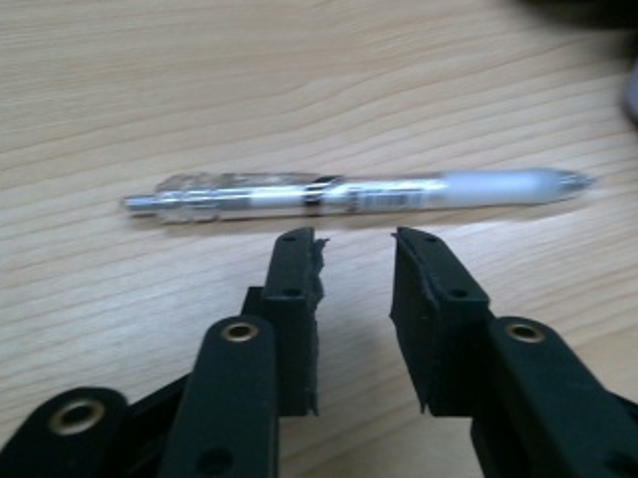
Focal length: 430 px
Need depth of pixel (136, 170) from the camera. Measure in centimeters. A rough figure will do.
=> 14
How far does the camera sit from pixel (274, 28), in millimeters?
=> 182
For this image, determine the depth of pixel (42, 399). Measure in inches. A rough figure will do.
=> 4
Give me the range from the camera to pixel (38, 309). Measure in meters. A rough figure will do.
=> 0.12
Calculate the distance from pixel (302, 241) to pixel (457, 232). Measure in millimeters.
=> 64
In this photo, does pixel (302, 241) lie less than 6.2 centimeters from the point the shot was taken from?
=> Nope
